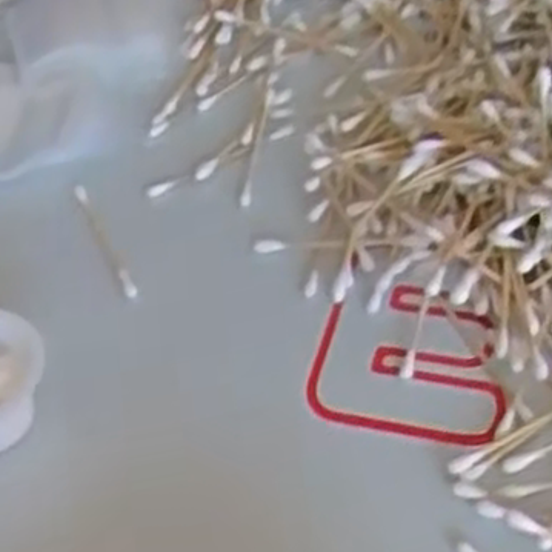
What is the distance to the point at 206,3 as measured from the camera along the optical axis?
0.57 metres

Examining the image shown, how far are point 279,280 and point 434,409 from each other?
0.08m

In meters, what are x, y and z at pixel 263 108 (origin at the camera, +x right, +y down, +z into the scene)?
(-0.006, -0.076, 0.514)

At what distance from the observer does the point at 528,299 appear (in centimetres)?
41.2

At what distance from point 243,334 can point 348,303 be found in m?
0.04

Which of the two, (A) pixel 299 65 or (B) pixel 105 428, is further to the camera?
(A) pixel 299 65

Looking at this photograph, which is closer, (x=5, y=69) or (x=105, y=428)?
(x=105, y=428)

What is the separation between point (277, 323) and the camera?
0.43 meters

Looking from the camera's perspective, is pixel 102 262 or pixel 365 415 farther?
pixel 102 262

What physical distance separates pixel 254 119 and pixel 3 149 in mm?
112

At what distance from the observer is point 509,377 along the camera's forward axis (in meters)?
0.40

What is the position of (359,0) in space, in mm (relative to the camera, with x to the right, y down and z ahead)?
(40, -134, 554)

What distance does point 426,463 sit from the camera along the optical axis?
383mm

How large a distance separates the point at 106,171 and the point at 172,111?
0.05 m

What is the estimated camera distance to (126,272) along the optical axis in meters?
0.45

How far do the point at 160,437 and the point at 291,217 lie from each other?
0.369 ft

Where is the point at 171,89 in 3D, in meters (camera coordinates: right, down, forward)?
(-0.049, -0.086, 0.528)

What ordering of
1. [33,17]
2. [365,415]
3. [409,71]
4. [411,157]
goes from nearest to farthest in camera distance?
[365,415] < [411,157] < [409,71] < [33,17]

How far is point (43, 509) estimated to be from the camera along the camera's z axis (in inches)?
15.70

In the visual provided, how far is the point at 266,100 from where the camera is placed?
0.52 meters

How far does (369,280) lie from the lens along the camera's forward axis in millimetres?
439

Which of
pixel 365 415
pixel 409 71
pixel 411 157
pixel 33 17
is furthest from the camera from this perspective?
pixel 33 17

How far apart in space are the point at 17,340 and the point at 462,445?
0.524 feet
